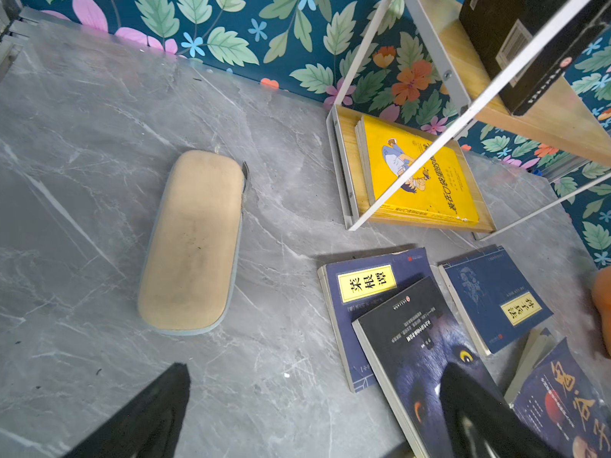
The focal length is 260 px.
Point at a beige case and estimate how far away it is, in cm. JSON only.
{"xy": [187, 282], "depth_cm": 21.6}
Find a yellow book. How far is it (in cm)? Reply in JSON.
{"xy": [434, 196], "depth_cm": 40.0}
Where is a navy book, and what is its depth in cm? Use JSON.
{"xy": [500, 306], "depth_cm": 40.5}
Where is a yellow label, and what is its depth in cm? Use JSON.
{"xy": [360, 283], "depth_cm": 31.7}
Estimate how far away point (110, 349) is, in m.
0.214
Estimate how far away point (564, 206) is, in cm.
75.2
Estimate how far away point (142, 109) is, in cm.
32.1
